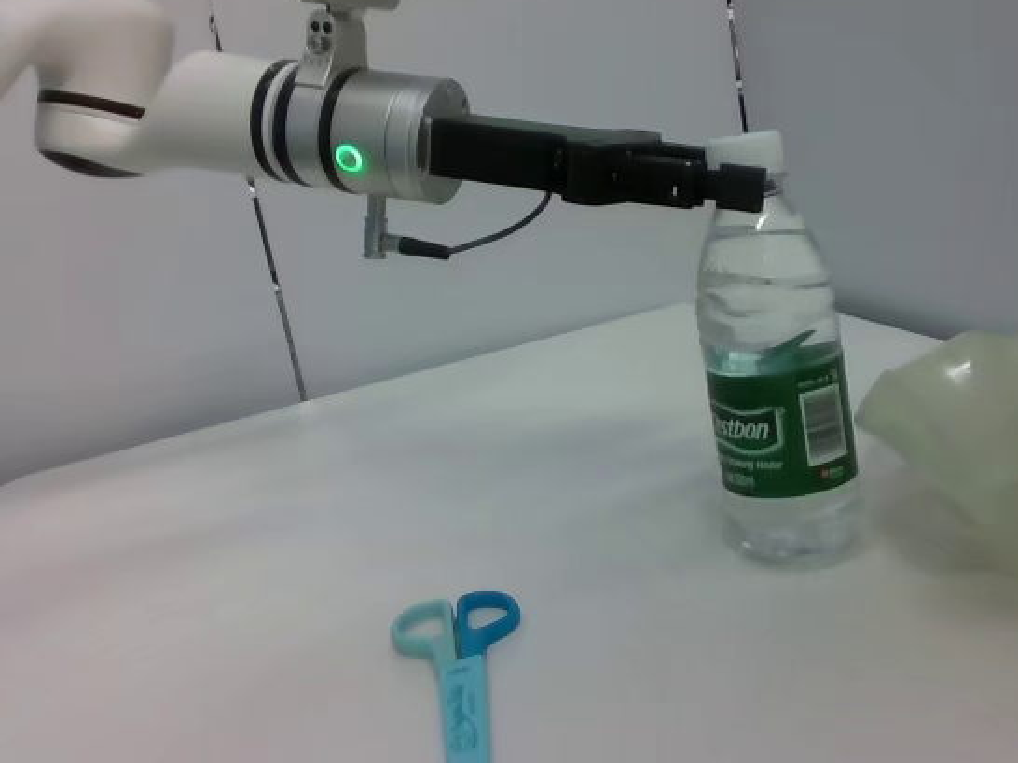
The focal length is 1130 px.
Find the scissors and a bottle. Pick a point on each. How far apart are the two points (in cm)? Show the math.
Scissors: at (457, 650), depth ≈ 45.4 cm
Bottle: at (765, 301), depth ≈ 44.8 cm
Gap in the image plane ≈ 18.6 cm
Depth gap = 45.4 − 44.8 = 0.6 cm
Distance = √(gap in the image plane² + depth gap²) = √(18.6² + 0.6²) = 18.6 cm
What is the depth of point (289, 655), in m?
0.481
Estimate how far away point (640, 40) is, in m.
0.921
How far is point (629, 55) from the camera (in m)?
0.921
